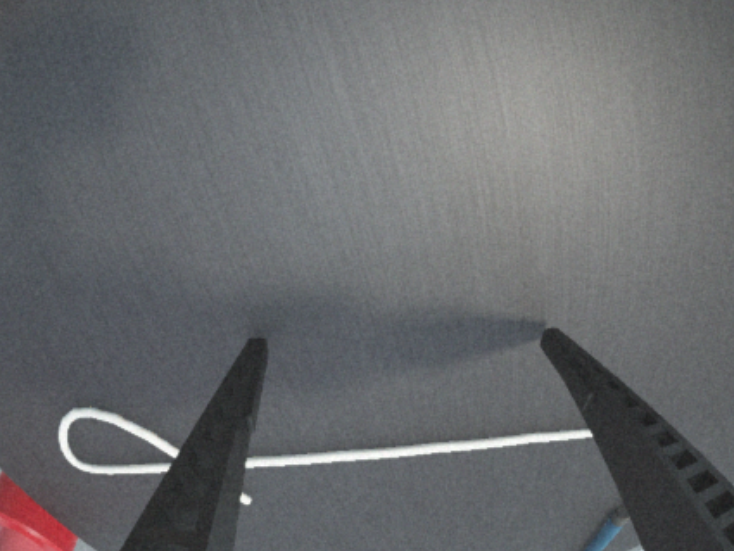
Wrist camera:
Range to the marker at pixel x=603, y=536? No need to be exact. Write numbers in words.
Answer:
twenty-six centimetres
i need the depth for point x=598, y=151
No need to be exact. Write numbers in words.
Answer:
eleven centimetres
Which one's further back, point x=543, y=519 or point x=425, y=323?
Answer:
point x=543, y=519
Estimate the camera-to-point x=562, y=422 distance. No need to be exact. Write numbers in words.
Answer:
eighteen centimetres
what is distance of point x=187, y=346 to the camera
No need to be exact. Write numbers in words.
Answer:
thirteen centimetres
